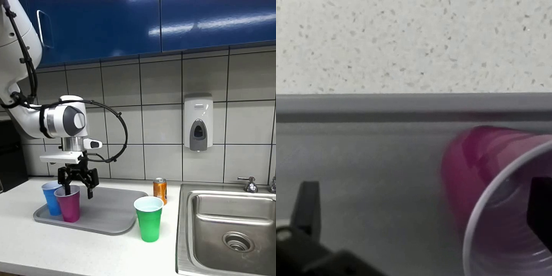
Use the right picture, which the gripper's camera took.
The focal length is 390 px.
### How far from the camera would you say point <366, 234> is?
approximately 27.8 centimeters

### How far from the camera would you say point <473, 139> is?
approximately 24.4 centimeters

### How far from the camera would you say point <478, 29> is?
approximately 26.1 centimeters

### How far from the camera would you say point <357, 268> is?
approximately 8.9 centimeters

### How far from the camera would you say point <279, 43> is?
approximately 24.2 centimeters

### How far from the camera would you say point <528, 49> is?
approximately 26.9 centimeters

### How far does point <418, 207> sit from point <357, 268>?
approximately 19.2 centimeters

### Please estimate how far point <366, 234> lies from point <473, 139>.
approximately 10.4 centimeters

